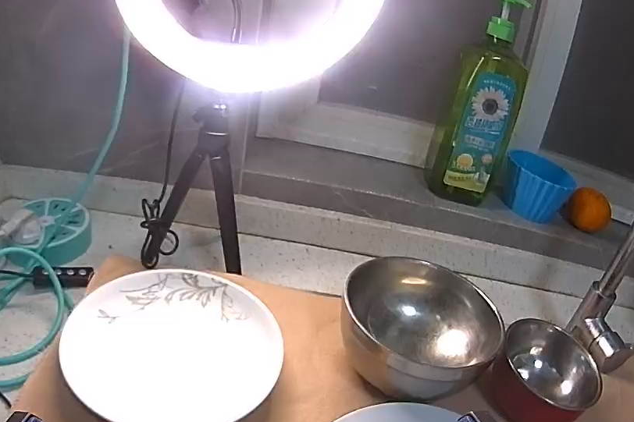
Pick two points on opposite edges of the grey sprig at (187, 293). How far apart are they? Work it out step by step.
Physical size ≈ 9.4 cm
Edge pixels: (133, 288), (234, 299)
Apparent size = √((234 - 133)² + (299 - 288)²) = 102 px
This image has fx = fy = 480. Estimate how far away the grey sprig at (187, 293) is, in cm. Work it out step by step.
Distance from the camera = focal length · physical size / apparent size = 480 · 9.4 / 102 = 44.2 cm
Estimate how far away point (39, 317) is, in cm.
46.0
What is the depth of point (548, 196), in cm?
54.7
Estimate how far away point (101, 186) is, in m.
0.61
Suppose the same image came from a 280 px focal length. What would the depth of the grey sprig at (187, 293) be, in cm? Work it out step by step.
Distance from the camera = focal length · physical size / apparent size = 280 · 9.4 / 102 = 25.8 cm
